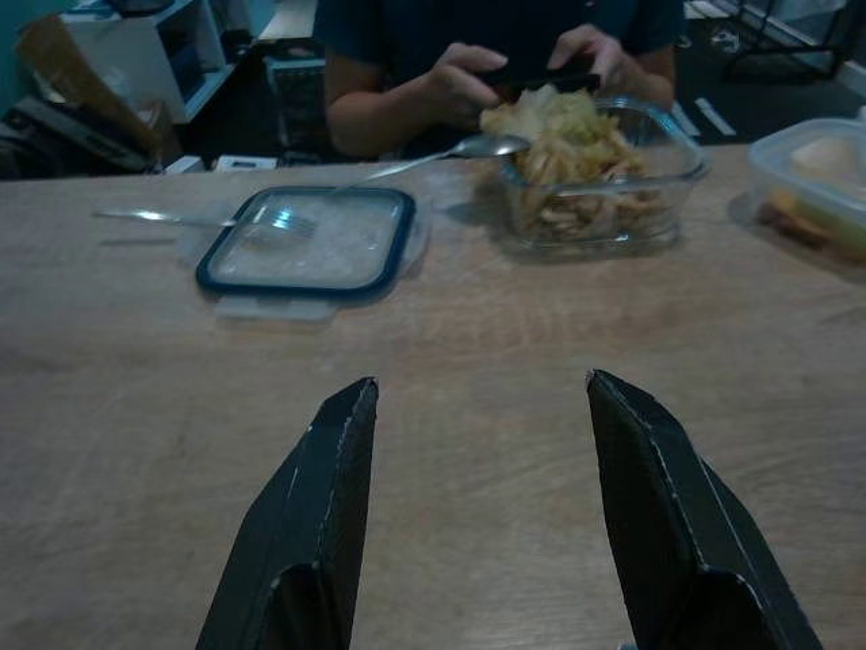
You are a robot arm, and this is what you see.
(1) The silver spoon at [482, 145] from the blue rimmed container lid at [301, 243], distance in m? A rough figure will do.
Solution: 0.15
